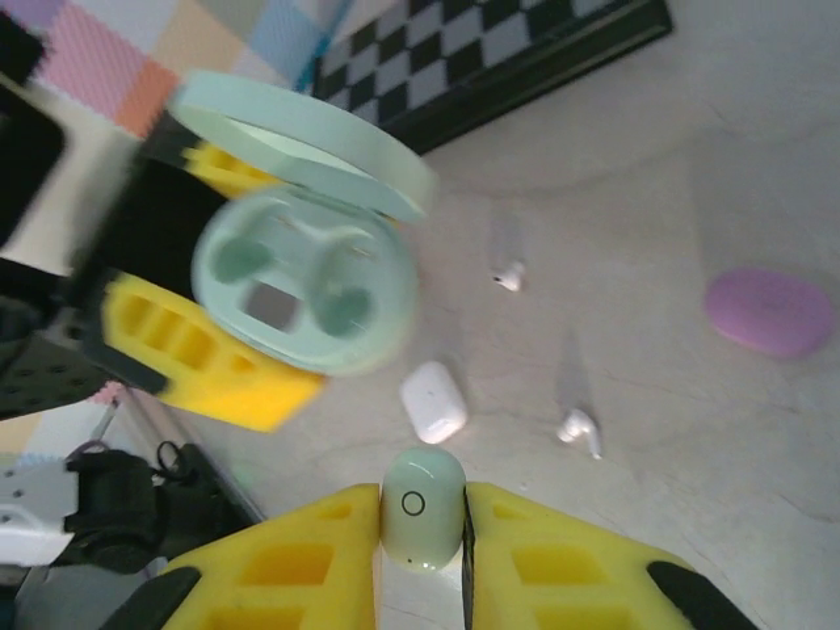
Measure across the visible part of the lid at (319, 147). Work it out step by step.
True size ≈ 5.6 cm
Endpoints: (176, 90), (434, 193)
Size in the image = √((434 − 176)² + (193 − 90)²) = 278 px
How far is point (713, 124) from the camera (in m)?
0.348
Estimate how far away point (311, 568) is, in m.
0.070
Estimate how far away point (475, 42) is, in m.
0.453
